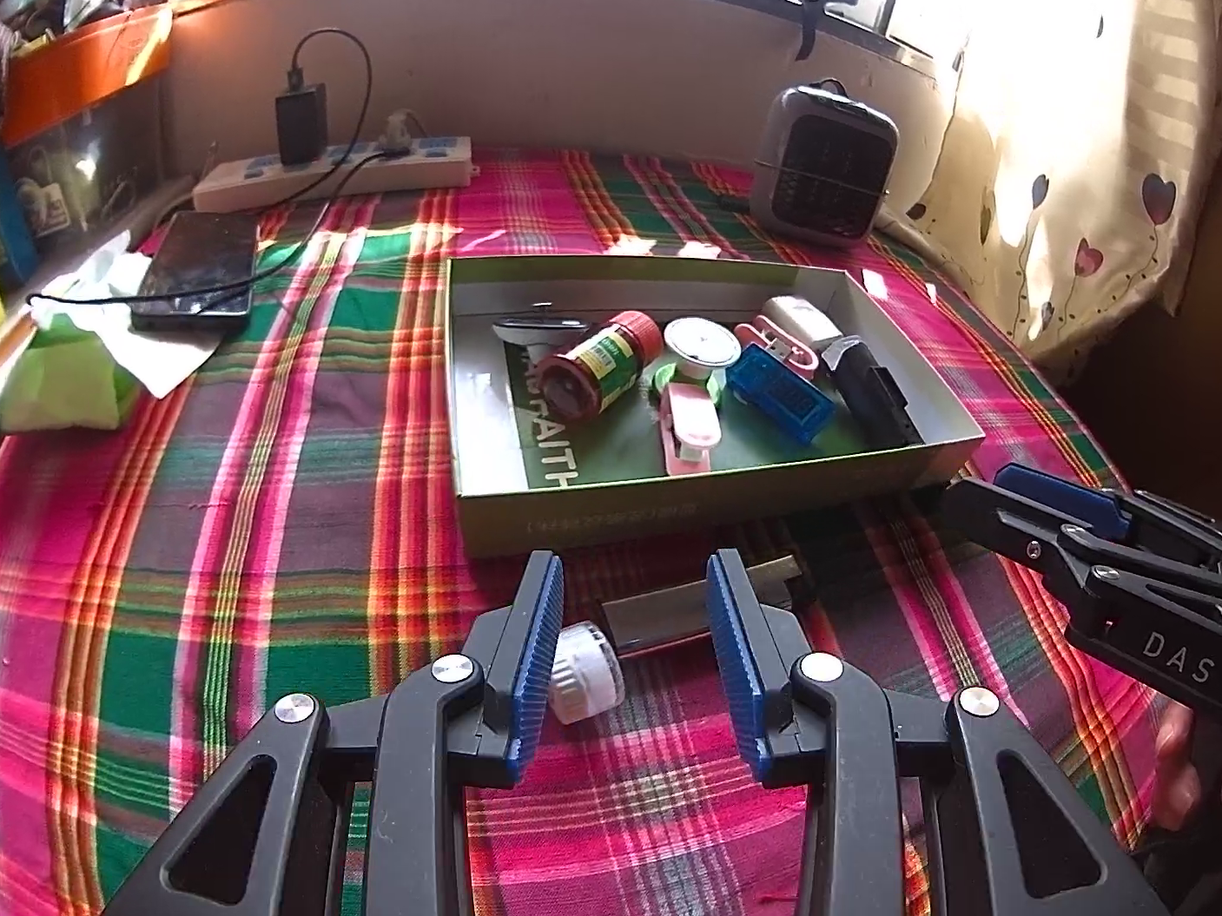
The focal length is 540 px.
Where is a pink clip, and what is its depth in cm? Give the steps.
Pixel: (759, 333)
Endpoints: (742, 324), (817, 366)
Size in pixels = sqrt((817 - 742)^2 + (366 - 324)^2) = 86 px
Real size ≈ 4.6 cm
Depth = focal length * real size / size in pixels = 540 * 4.6 / 86 = 28.9 cm
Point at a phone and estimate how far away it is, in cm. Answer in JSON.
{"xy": [204, 251], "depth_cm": 24.9}
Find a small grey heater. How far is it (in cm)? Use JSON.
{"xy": [827, 153], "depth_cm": 37.3}
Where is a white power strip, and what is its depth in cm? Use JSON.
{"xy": [440, 161], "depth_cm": 37.9}
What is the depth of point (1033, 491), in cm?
16.0
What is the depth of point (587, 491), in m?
0.162
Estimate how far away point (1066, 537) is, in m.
0.107
